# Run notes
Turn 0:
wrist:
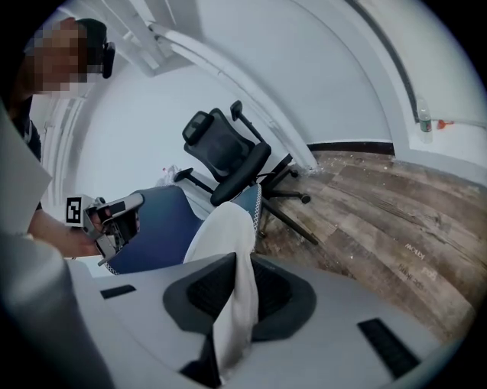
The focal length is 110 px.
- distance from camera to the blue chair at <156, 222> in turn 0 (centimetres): 41.7
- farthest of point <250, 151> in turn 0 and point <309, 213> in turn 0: point <250, 151> in turn 0
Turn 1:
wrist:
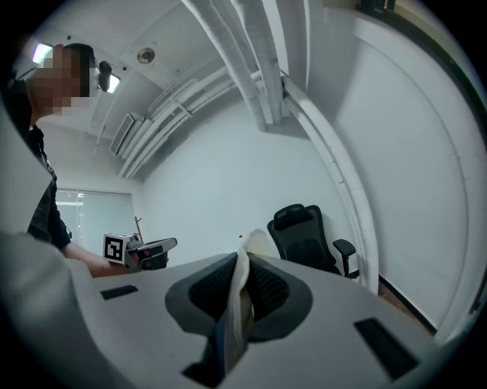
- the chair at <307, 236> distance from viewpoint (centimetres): 89.3
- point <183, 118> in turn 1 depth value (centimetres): 134.7
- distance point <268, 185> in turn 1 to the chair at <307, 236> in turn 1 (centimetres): 61.6
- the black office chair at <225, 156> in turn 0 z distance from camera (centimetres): 101.6
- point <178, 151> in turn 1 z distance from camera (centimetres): 168.4
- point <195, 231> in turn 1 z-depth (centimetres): 143.4
